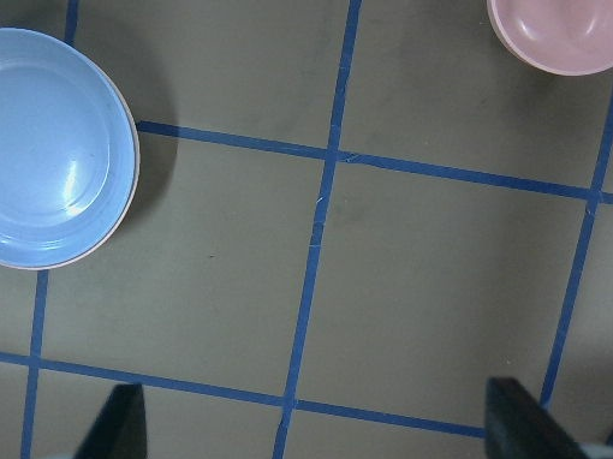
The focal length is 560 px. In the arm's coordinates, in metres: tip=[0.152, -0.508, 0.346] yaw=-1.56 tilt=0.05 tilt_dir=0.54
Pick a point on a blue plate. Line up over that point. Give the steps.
Blue plate: at (21, 135)
Where the gripper would land: (295, 229)
Error right in the image ≈ -0.243 m
Error up in the image ≈ 0.093 m
Image right, in the arm's axes = (cos(yaw), sin(yaw)) = (cos(-1.56), sin(-1.56)) = (0.011, -1.000)
Image up, in the arm's axes = (-sin(yaw), cos(yaw)) = (1.000, 0.011)
Move = error right × image right + error up × image up = -0.243 × (0.011, -1.000) + 0.093 × (1.000, 0.011) = (0.090, 0.244) m
Goal = tip + move = (0.152, -0.508) + (0.090, 0.244) = (0.242, -0.264) m
Length of the move = √(0.090² + 0.244²) = 0.260 m
Lined up already (within 0.02 m)? 0.260 ≥ 0.02, so no
